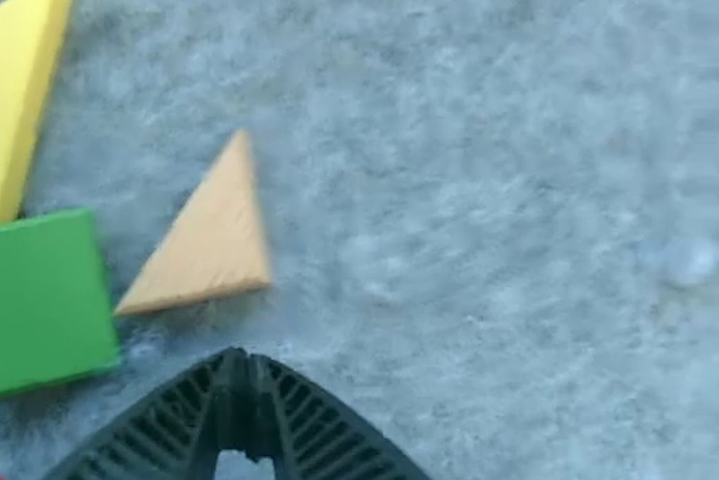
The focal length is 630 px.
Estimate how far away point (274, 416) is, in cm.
10.7
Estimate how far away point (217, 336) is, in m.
0.139
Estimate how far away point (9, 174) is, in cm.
14.3
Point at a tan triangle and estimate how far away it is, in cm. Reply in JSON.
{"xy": [200, 241], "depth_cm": 13.5}
